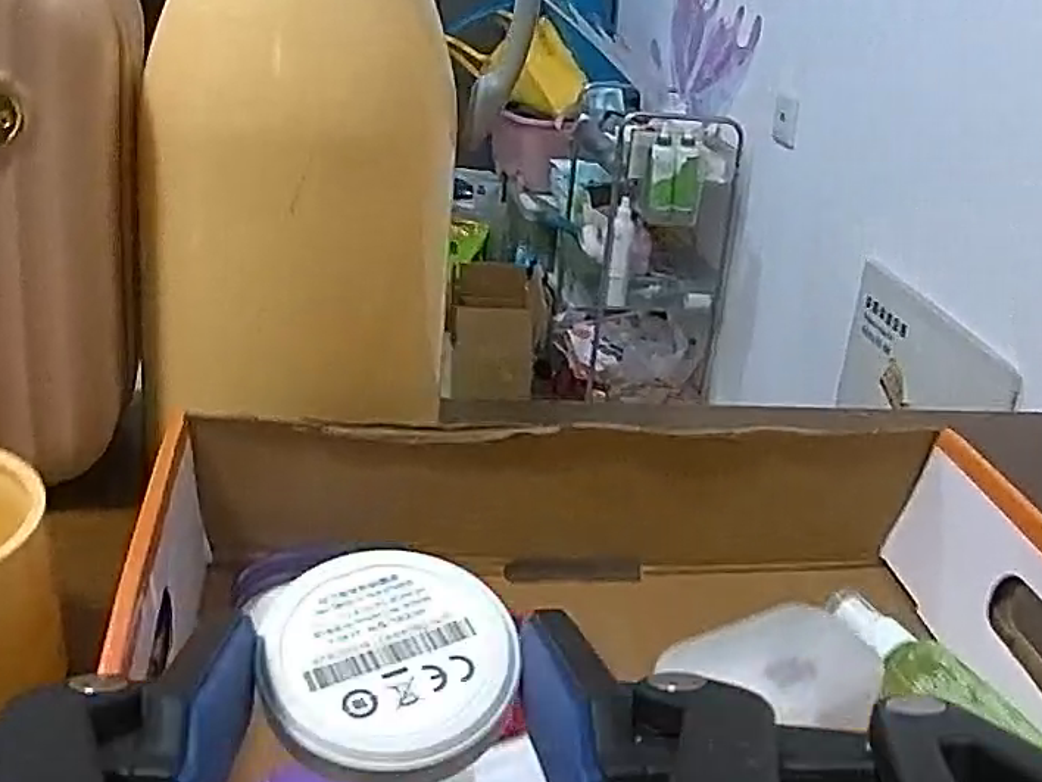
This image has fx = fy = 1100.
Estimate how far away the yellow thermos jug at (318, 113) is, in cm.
46.0
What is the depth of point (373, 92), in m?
0.429
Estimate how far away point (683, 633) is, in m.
0.417
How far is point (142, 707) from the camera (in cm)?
10.7
